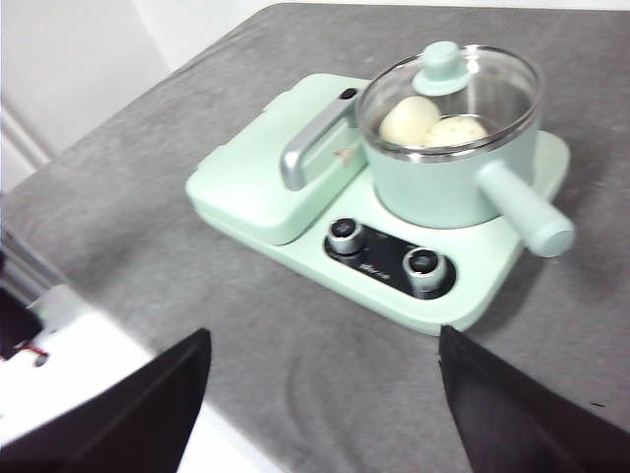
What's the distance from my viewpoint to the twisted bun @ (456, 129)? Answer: Around 39.7 centimeters.
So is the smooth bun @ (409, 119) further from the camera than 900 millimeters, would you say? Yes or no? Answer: No.
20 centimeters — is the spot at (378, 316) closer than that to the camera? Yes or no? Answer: No.
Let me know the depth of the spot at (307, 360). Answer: Around 41.8 centimeters.
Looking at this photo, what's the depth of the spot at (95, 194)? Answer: Around 71.4 centimeters.
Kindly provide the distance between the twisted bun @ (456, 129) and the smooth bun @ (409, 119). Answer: Around 4.8 centimeters.
